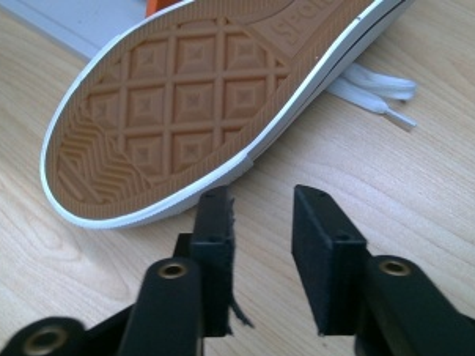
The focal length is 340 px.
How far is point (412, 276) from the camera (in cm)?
6.8
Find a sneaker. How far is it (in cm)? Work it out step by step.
Position in the image: (195, 87)
Endpoints: (146, 20), (271, 142)
Apparent span = sqrt((271 - 146)^2 + (142 - 20)^2) = 175 px
True span: about 8.7 cm
Depth = focal length * true span / apparent span = 340 * 8.7 / 175 = 16.9 cm
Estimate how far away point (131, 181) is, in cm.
16.2
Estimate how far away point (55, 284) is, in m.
0.189
